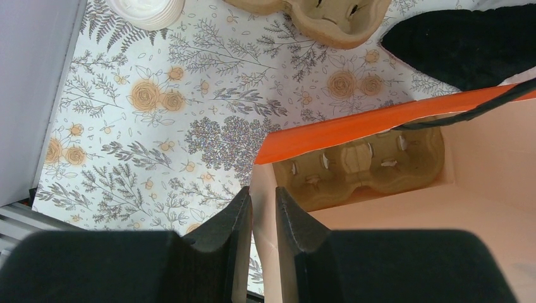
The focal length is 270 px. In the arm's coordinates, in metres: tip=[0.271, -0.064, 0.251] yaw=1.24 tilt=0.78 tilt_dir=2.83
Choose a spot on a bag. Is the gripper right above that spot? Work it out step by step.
Bag: pixel (392, 208)
Where the gripper would land: (265, 188)
Error right in the picture ≈ 0.144 m
Error up in the picture ≈ -0.060 m
Picture right, in the arm's axes = (cos(yaw), sin(yaw)) = (cos(1.24), sin(1.24)) = (0.325, 0.946)
Picture up, in the arm's axes = (-sin(yaw), cos(yaw)) = (-0.946, 0.325)
Move = error right × picture right + error up × picture up = 0.144 × (0.325, 0.946) + (-0.060) × (-0.946, 0.325) = (0.104, 0.117) m
Target = tip + move = (0.271, -0.064) + (0.104, 0.117) = (0.375, 0.053) m
Length of the move = √(0.104² + 0.117²) = 0.157 m
Lined up (within 0.02 m)? 0.157 ≥ 0.02, so no
